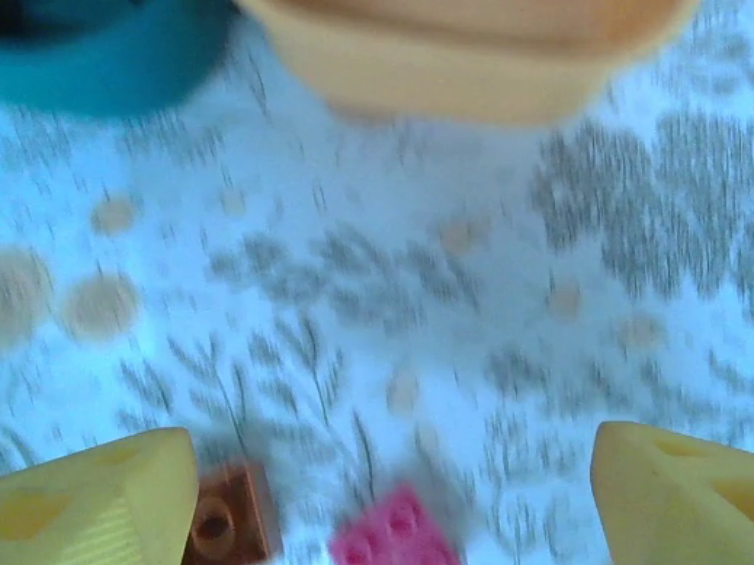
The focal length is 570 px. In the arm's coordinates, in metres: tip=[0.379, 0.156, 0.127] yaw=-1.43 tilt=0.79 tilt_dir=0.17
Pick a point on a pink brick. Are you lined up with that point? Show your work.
Pink brick: pixel (398, 551)
Spot straight below the gripper: (403, 448)
Gap right in the picture ≈ -0.001 m
Gap up in the picture ≈ -0.029 m
Picture right, in the arm's axes = (cos(yaw), sin(yaw)) = (cos(-1.43), sin(-1.43)) = (0.140, -0.990)
Picture up, in the arm's axes = (-sin(yaw), cos(yaw)) = (0.990, 0.140)
Move = gap right * picture right + gap up * picture up = -0.001 * (0.140, -0.990) + (-0.029) * (0.990, 0.140) = (-0.029, -0.003) m
Goal = tip + move = (0.379, 0.156) + (-0.029, -0.003) = (0.350, 0.153) m
Length of the move = sqrt((-0.029)^2 + (-0.003)^2) = 0.029 m
Lined up (within 0.02 m)? 0.029 >= 0.02, so no
